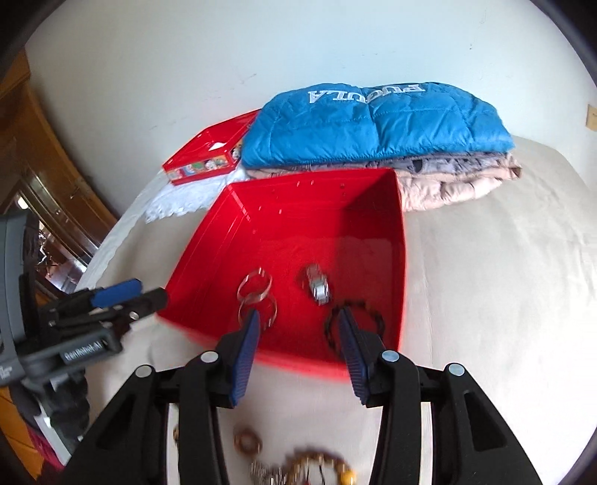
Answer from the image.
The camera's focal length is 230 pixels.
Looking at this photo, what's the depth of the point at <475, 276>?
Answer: 20.4 centimetres
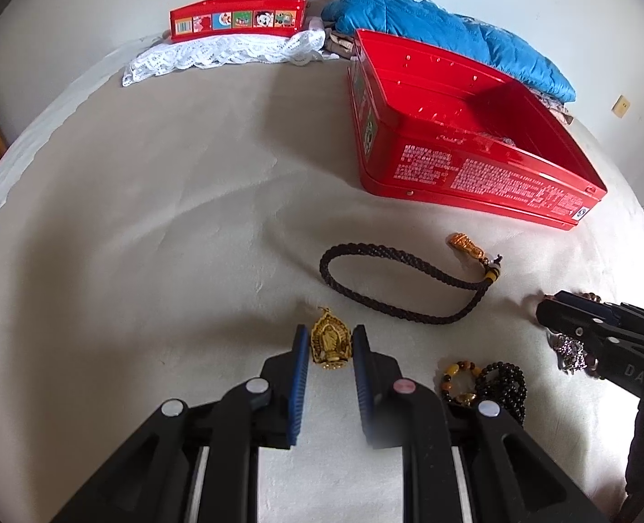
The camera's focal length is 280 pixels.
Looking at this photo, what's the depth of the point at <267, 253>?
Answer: 15.7 centimetres
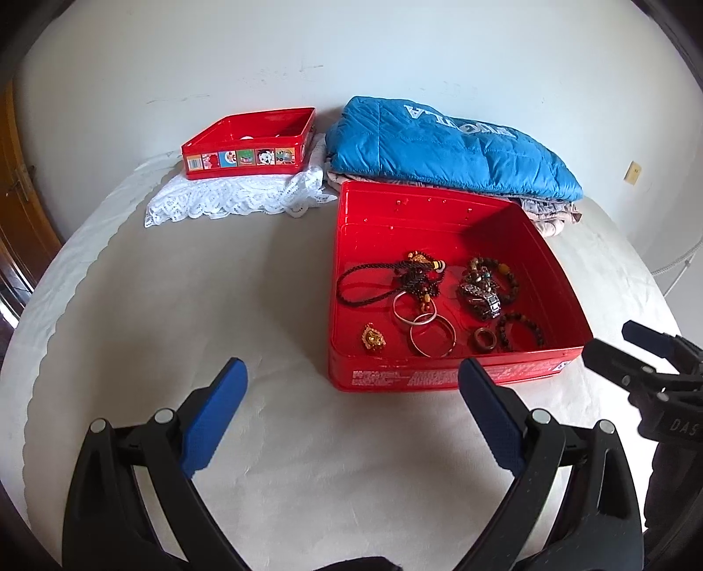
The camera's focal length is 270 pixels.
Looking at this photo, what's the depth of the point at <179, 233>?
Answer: 33.6 centimetres
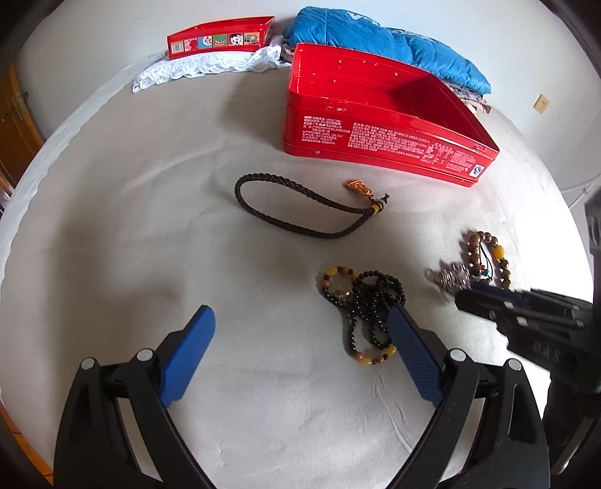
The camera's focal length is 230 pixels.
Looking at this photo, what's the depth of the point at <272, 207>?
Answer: 18.2 centimetres
